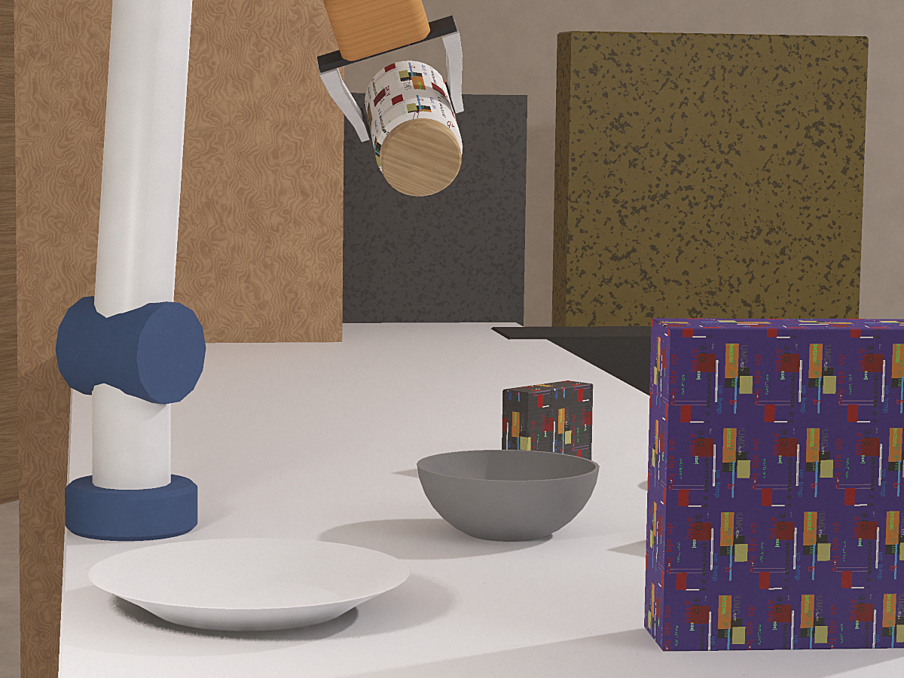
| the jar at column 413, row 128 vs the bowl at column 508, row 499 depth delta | 0.25 m |
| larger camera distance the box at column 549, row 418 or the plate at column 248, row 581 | The box |
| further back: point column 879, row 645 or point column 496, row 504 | Point column 496, row 504 |
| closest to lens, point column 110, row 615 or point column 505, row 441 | Point column 110, row 615 |
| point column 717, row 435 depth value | 1.27 m |
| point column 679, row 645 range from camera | 1.28 m |
